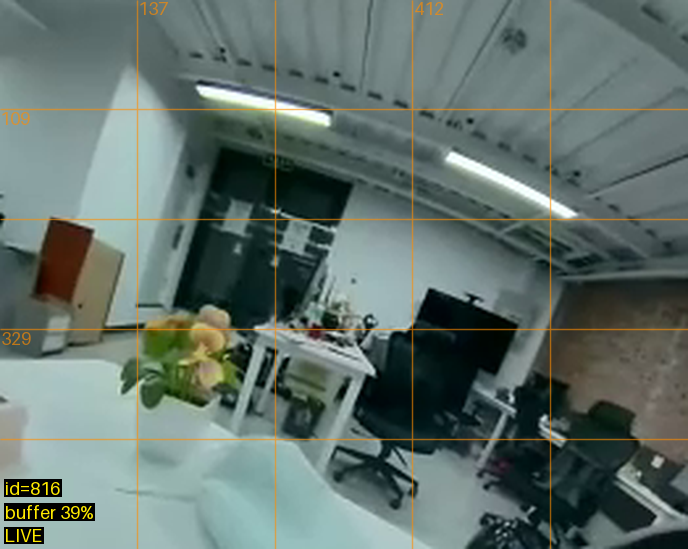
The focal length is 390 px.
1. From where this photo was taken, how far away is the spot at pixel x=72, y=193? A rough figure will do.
Approximately 9 feet.
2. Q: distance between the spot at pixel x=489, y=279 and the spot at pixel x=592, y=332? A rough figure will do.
Approximately 4 feet.
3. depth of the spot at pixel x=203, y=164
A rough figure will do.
Approximately 16 feet.
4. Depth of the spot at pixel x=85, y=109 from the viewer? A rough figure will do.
Approximately 9 feet.
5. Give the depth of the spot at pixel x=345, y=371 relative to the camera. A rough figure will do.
Approximately 6 feet.
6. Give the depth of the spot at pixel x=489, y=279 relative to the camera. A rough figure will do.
Approximately 16 feet.
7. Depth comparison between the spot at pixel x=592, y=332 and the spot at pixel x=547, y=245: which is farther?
The spot at pixel x=547, y=245.
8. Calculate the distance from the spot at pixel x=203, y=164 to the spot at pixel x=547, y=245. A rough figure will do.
Approximately 14 feet.
